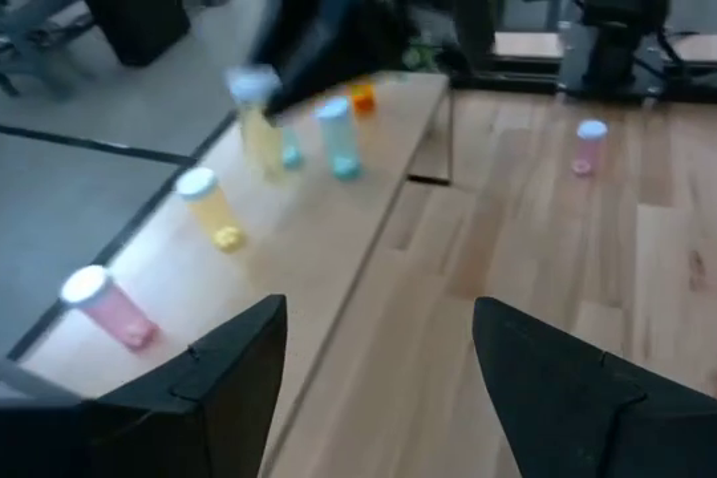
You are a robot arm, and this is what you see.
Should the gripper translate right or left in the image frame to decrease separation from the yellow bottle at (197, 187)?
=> left
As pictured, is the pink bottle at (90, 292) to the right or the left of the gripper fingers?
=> left
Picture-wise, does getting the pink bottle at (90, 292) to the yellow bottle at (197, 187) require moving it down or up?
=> up
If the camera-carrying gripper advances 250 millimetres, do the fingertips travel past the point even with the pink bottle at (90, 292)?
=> yes
